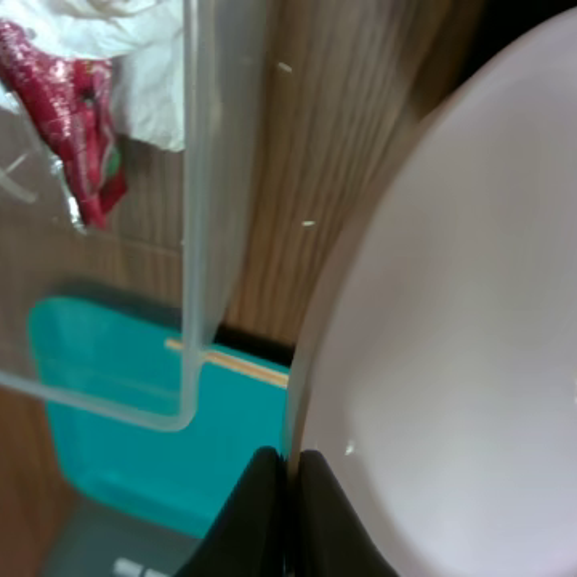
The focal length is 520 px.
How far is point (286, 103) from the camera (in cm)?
22.0
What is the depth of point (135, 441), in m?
0.45
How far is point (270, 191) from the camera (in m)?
0.25
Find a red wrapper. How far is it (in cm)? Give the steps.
Pixel: (61, 85)
Endpoints: (32, 118), (110, 71)
Size in pixels = sqrt((110 - 32)^2 + (118 - 71)^2) = 91 px
Real size ≈ 3.8 cm
Distance = focal length * real size / size in pixels = 520 * 3.8 / 91 = 21.7 cm
